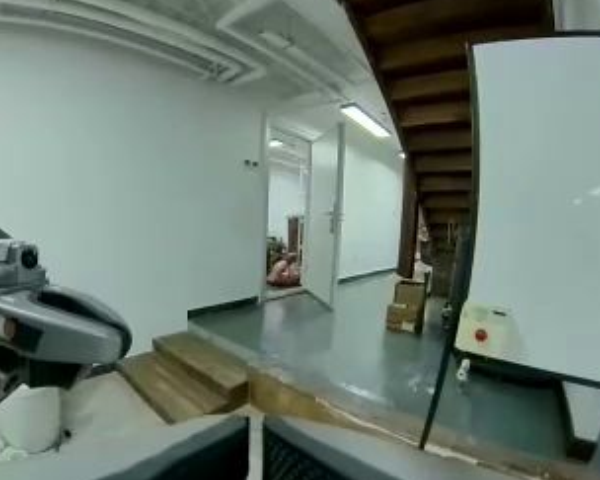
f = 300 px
How much is the distance from the surface at x=77, y=149 to the surface at x=314, y=305? Report lengths in feet.
8.8 feet
If you measured from the camera, would the surface at x=77, y=149 or the surface at x=314, y=305 be closer?
The surface at x=77, y=149
Does the surface at x=449, y=182 sit beyond the 3.7 feet mark from the camera?
Yes
What is the distance between the camera and the surface at x=322, y=403? Report lengths in feet.
4.6 feet
How far is the surface at x=289, y=394 to the surface at x=322, y=403? Report lengths in feet.
0.7 feet
